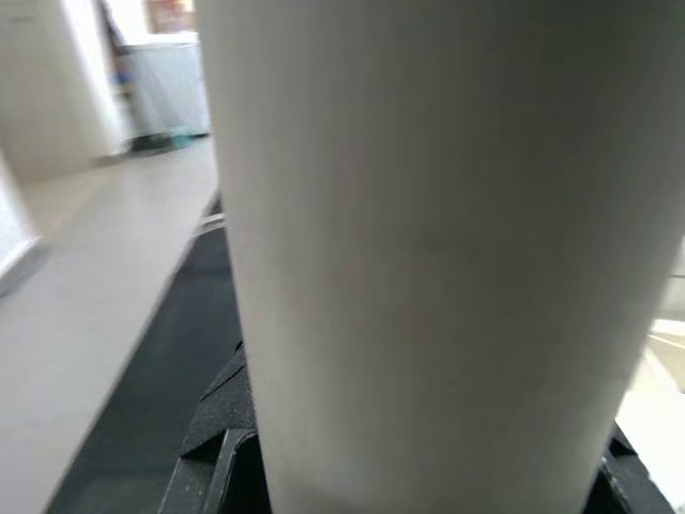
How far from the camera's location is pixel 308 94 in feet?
0.138

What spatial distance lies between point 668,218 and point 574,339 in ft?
0.053

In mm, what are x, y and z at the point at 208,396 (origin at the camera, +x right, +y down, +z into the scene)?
(-22, 24, 71)

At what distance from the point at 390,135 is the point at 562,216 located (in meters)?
0.019

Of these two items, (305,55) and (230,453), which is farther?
(230,453)

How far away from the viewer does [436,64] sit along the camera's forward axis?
3.8cm

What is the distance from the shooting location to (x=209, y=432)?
0.065 metres

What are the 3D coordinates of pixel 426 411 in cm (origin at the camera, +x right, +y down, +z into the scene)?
(1.0, 1.9, 5.2)

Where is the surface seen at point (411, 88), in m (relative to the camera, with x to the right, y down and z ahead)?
(0.006, -0.015, 0.039)

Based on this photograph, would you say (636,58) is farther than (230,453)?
No

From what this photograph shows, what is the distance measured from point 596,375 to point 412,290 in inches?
1.02

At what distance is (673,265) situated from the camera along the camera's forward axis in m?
0.050

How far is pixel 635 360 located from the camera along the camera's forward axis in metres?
0.056

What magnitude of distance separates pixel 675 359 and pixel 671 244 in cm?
30.0

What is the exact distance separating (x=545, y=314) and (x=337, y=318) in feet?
0.075

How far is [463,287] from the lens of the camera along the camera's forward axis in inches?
1.79

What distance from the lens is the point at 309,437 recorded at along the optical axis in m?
0.059

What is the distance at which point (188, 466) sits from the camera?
0.203ft

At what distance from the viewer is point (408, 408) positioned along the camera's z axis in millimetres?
53
